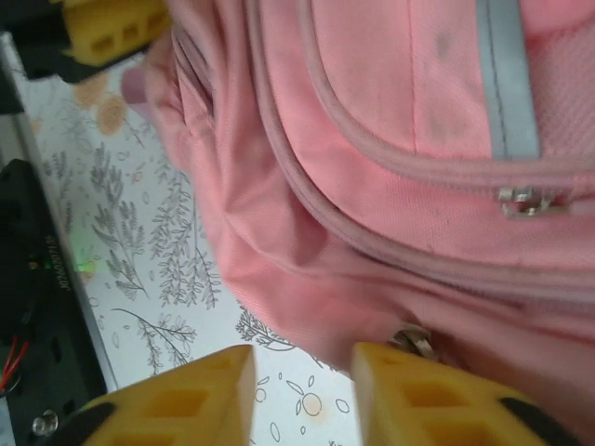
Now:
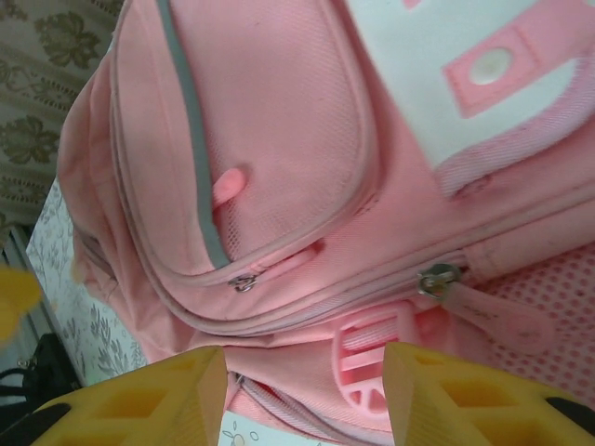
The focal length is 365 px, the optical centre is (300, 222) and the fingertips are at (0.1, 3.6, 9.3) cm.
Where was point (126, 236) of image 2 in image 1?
[245, 49]
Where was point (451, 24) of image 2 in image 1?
out of view
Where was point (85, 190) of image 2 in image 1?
out of view
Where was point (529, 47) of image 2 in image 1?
out of view
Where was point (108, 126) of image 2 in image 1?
out of view
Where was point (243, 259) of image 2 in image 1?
[570, 160]
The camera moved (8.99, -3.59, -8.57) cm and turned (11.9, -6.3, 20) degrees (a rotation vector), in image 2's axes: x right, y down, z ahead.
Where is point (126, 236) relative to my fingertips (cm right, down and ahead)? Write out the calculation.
Same point in image 1: (245, 49)
Lens distortion: small
Corrected for the turn = (245, 49) rotated by (-11.9, 6.3, -20) degrees = (248, 155)
Parallax in x = 248 - 126 = 122 px
Pixels from centre = 248 - 300 = -52 px
Depth = (focal length · move right - pixels from centre · move ahead) / parallax = (365 · 8.99 - (-52) · (-8.57)) / 122 = (3281.35 - 445.64) / 122 = 2835.71 / 122 = 23.2 cm
Right of the camera = (x - centre x) · depth / focal length = (126 - 300) · 23.2 / 365 = -11.1 cm
Down from the camera = (y - centre y) · depth / focal length = (236 - 222) · 23.2 / 365 = 0.9 cm
Offset = (right, down, depth) - fingertips = (-11.1, 0.9, 23.2) - (0.1, 3.6, 9.3) = (-11.2, -2.7, 13.9) cm
Between the fingers? no
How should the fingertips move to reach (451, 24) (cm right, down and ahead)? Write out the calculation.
Same point in image 1: out of view, so can't triangulate
Depth by eye ≈ 12.7 cm
Right of the camera = (x - centre x) · depth / focal length = (451 - 300) · 12.7 / 365 = 5.3 cm
Down from the camera = (y - centre y) · depth / focal length = (24 - 222) · 12.7 / 365 = -6.9 cm
Offset = (right, down, depth) - fingertips = (5.3, -6.9, 12.7) - (0.1, 3.6, 9.3) = (5.2, -10.5, 3.4) cm
Between the fingers? no
